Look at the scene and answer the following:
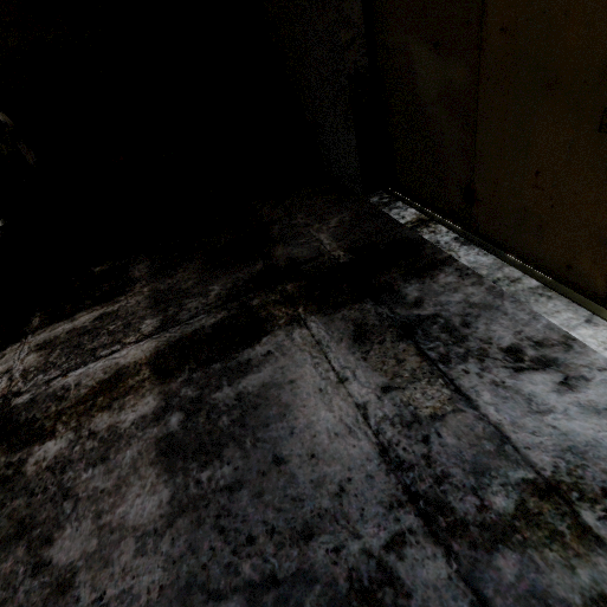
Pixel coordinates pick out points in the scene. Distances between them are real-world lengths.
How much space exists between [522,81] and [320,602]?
3059 millimetres

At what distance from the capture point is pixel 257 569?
1.85 m

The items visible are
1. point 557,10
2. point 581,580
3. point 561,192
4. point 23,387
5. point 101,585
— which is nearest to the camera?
point 581,580

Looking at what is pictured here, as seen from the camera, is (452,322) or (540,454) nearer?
(540,454)

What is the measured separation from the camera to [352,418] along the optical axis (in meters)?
2.37

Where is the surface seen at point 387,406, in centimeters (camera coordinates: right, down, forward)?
(51, 63, 238)

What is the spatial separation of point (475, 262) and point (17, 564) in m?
3.75

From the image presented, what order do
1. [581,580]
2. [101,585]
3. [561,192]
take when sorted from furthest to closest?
1. [561,192]
2. [101,585]
3. [581,580]

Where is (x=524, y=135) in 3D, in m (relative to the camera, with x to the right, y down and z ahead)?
(1.42, -1.09, 2.56)

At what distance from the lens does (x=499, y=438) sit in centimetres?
210

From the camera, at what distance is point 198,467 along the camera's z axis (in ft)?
7.63

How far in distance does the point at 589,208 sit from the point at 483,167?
863 mm

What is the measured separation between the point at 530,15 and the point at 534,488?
8.23 feet

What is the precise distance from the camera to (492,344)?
2.56 m

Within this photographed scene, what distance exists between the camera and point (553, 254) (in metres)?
2.76

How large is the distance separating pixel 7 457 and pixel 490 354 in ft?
11.6

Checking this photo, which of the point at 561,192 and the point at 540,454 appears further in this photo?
the point at 561,192

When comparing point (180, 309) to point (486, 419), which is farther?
point (180, 309)

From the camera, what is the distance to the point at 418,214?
13.0ft

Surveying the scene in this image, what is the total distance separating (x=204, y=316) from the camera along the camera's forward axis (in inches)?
137

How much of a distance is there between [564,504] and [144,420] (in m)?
2.50

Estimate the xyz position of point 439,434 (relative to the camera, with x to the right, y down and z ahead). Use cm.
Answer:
(75, 73, 218)

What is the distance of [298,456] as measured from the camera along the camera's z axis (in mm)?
2253
